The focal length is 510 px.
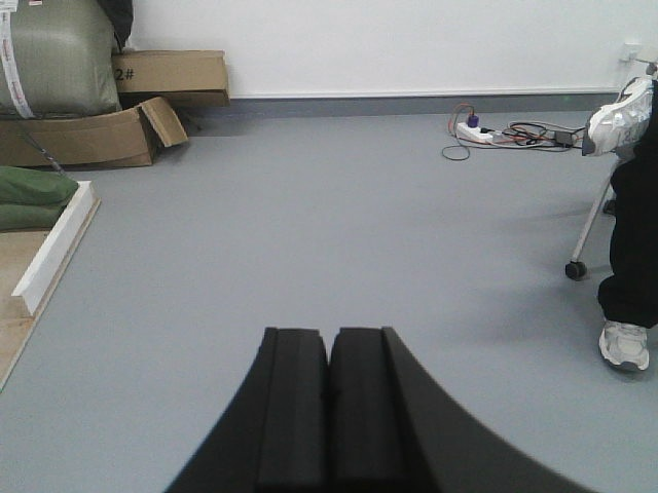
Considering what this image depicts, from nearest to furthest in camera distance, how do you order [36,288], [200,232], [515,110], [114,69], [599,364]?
[599,364]
[36,288]
[200,232]
[114,69]
[515,110]

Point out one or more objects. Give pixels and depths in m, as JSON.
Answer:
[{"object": "wheeled stand", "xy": [576, 270], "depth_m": 1.604}]

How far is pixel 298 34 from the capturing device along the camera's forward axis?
253.6cm

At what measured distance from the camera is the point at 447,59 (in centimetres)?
267.9

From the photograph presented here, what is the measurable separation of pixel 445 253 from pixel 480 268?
0.128 m

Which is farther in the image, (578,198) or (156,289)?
(578,198)

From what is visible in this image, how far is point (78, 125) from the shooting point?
2.057 m

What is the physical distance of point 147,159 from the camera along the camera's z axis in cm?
223.8

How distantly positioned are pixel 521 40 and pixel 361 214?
4.777ft

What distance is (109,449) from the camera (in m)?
1.102

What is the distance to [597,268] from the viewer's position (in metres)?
1.674

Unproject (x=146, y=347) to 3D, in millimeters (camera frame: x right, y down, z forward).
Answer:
(-475, 308, 1346)

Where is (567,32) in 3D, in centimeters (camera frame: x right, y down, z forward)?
(122.9, -102.0, 264.8)

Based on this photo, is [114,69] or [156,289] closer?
[156,289]

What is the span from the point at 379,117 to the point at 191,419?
6.622 feet

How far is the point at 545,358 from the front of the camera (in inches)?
52.73

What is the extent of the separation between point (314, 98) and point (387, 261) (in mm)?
1336

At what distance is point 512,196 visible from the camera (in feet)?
6.797
